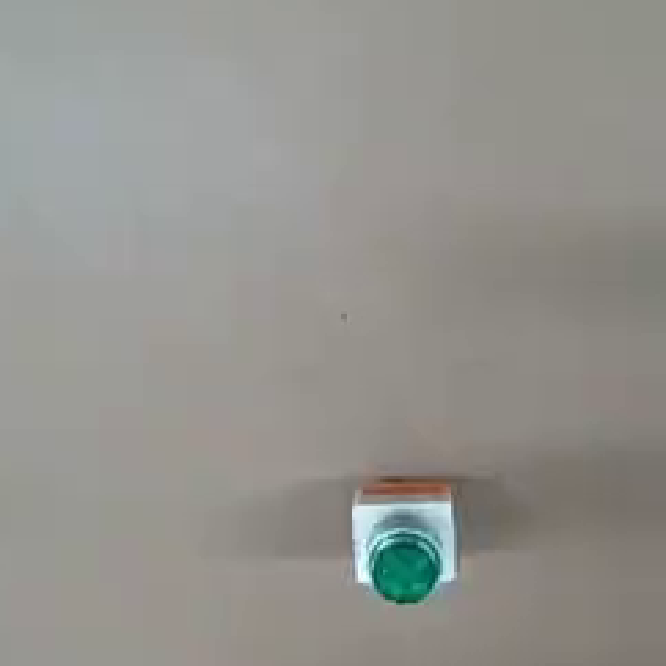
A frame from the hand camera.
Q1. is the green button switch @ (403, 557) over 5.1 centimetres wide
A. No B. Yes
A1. A.

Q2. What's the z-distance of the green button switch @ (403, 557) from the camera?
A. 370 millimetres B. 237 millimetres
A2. A.

